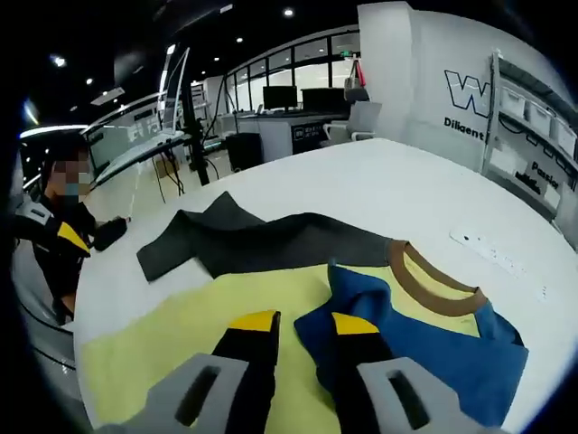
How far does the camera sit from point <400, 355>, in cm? ~11.3 cm
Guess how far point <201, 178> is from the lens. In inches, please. ~24.7 in
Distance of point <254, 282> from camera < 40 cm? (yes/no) yes
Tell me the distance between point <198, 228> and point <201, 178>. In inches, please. ~20.6 in
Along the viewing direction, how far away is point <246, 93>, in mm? ~4356 mm
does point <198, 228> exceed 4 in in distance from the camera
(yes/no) yes
